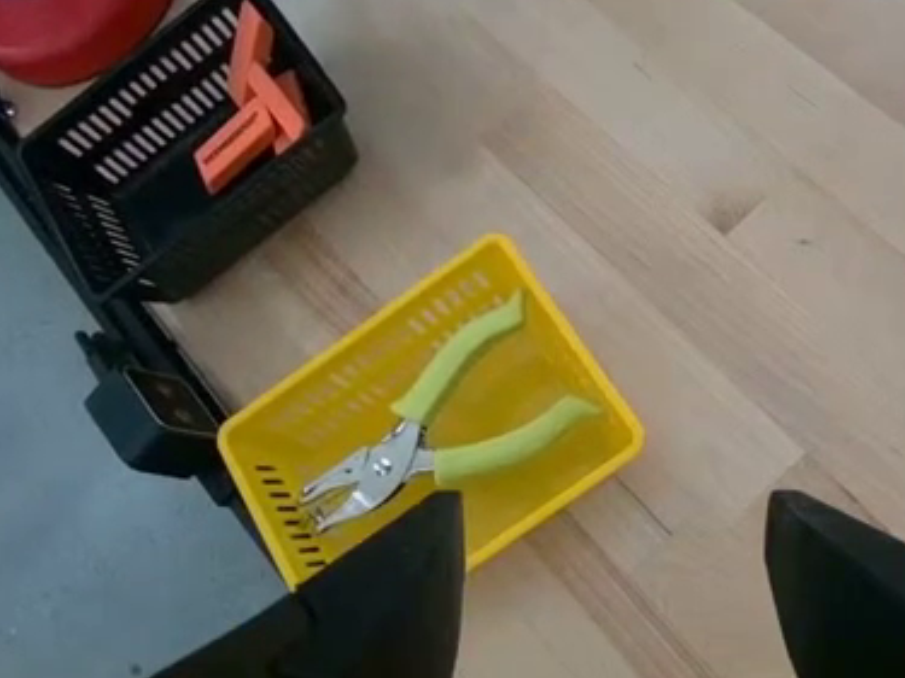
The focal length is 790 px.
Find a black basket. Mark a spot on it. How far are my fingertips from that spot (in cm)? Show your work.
Where the fingertips would meet: at (628, 528), depth: about 10.9 cm
Black basket: at (133, 143), depth: about 42.9 cm
Forward = object depth - fingertip depth = 42.9 - 10.9 = 32.0 cm
Right of the fingertips: about -24.0 cm
Down from the fingertips: about -15.6 cm
Straight-line distance = sqrt(forward^2 + right^2 + down^2) = sqrt(32.0^2 + (-24.0)^2 + (-15.6)^2) = 42.9 cm
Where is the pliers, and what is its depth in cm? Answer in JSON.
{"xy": [375, 471], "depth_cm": 33.4}
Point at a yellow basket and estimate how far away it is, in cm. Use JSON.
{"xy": [322, 413], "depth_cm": 36.0}
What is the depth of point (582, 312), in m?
0.37
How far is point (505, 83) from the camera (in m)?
0.41
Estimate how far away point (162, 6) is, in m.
0.47
